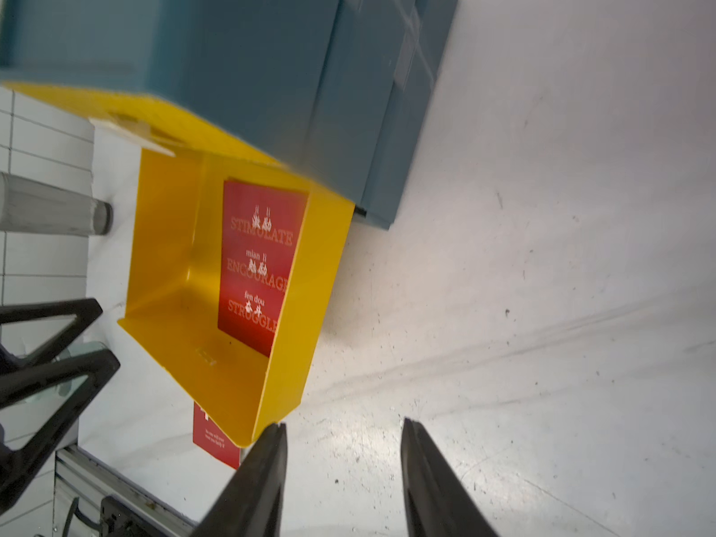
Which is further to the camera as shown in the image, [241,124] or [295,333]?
[295,333]

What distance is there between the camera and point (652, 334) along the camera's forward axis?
0.691 ft

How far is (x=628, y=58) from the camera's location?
22.7 centimetres

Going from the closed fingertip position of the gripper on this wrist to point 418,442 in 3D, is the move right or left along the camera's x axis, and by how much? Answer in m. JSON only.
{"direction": "right", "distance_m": 0.021}

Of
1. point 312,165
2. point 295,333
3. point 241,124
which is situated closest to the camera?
point 241,124

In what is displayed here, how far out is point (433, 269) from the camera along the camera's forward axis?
27.5cm

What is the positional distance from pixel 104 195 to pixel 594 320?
754mm

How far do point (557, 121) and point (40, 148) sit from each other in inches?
33.86

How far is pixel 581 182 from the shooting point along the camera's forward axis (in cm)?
23.4

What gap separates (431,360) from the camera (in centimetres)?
27.0

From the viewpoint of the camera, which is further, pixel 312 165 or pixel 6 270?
pixel 6 270

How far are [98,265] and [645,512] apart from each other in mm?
776

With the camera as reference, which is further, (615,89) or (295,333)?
(615,89)

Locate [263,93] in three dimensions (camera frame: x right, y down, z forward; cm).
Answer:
(-3.9, -6.7, 12.3)

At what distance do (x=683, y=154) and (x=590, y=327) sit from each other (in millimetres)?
121

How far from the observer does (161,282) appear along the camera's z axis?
30.4 centimetres

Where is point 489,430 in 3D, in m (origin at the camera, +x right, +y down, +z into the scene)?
(0.105, 0.122, 0.247)

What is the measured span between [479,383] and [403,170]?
0.181 m

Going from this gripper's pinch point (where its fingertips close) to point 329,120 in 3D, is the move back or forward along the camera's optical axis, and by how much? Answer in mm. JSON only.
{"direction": "forward", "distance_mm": 67}

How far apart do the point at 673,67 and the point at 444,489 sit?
0.982 feet

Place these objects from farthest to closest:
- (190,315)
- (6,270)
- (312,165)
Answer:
1. (6,270)
2. (190,315)
3. (312,165)

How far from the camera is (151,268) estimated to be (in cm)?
29.2

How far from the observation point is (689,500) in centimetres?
19.8

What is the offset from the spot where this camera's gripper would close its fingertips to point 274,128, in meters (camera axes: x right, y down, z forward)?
(-0.033, -0.109, 0.036)

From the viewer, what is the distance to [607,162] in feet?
0.747

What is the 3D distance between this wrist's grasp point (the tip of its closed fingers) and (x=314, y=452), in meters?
0.259

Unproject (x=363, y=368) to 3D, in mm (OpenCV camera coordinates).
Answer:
(4, 93, 297)
